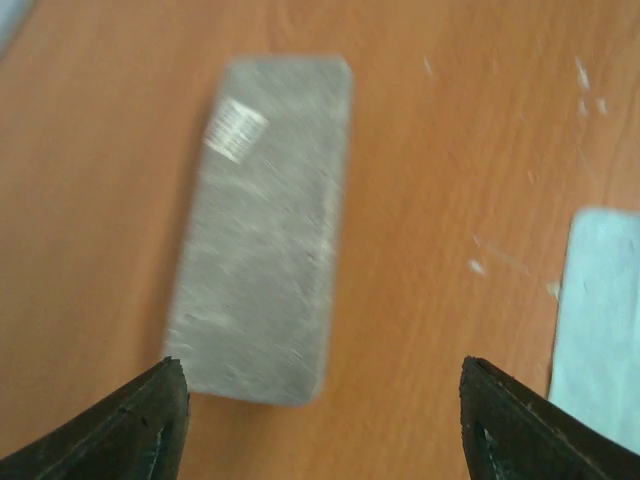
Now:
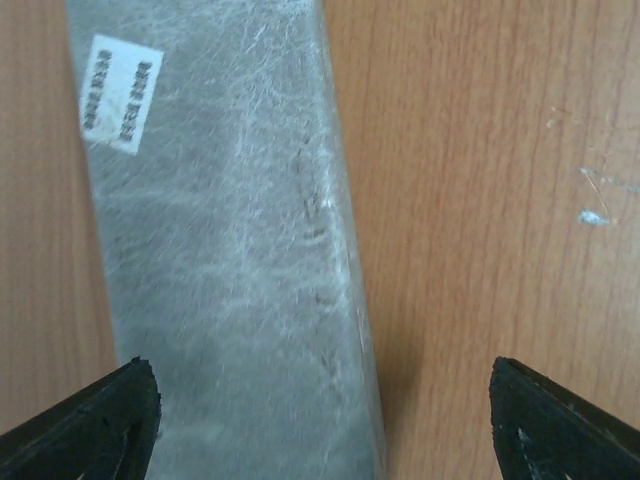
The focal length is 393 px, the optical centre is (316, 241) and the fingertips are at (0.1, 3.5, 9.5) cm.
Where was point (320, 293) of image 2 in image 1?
[311, 251]
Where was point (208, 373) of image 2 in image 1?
[234, 284]
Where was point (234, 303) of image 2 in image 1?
[262, 247]
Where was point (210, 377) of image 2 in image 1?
[234, 286]
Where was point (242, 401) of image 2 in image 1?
[248, 304]
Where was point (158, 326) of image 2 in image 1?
[214, 252]
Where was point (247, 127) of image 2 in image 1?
[297, 162]
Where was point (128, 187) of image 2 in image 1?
[224, 176]
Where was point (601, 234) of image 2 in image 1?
[480, 276]
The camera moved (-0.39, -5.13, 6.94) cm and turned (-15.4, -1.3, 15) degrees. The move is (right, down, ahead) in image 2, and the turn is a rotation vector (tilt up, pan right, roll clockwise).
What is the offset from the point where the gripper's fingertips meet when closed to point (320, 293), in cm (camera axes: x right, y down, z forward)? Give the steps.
In image 1: (311, 251)
Lens distortion: small
Corrected for the turn = (311, 251) rotated by (15.4, 1.3, -15) degrees = (309, 144)
Parallax in y = 144 - 293 = -149 px
Pixels from centre = 144 - 241 = -97 px
Depth = (focal length · move down - pixels from centre · move ahead) / parallax = (393 · (-5.13) - (-97) · 6.94) / (-149) = (-2016.09 - (-673.18)) / (-149) = -1342.91 / (-149) = 9.0 cm
Right of the camera = (x - centre x) · depth / focal length = (320 - 316) · 9.0 / 393 = 0.1 cm
Down from the camera = (y - centre y) · depth / focal length = (293 - 241) · 9.0 / 393 = 1.2 cm
From the fingertips = (right, down, depth) - fingertips = (0.1, 1.2, 9.0) - (0.1, 3.5, 9.5) = (0.0, -2.3, -0.5) cm
Would closing now pinch that exact spot? no
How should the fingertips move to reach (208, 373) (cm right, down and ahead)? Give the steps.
In image 1: (234, 284)
Lens distortion: small
Corrected for the turn = (234, 284) rotated by (15.4, 1.3, -15) degrees = (243, 198)
Parallax in y = 198 - 373 = -175 px
Pixels from centre = 198 - 241 = -43 px
Depth = (focal length · move down - pixels from centre · move ahead) / parallax = (393 · (-5.13) - (-43) · 6.94) / (-175) = (-2016.09 - (-298.42)) / (-175) = -1717.67 / (-175) = 9.8 cm
Right of the camera = (x - centre x) · depth / focal length = (208 - 316) · 9.8 / 393 = -2.7 cm
Down from the camera = (y - centre y) · depth / focal length = (373 - 241) · 9.8 / 393 = 3.3 cm
From the fingertips = (right, down, depth) - fingertips = (-2.7, 3.3, 9.8) - (0.1, 3.5, 9.5) = (-2.8, -0.2, 0.3) cm
Would closing now pinch that exact spot? maybe
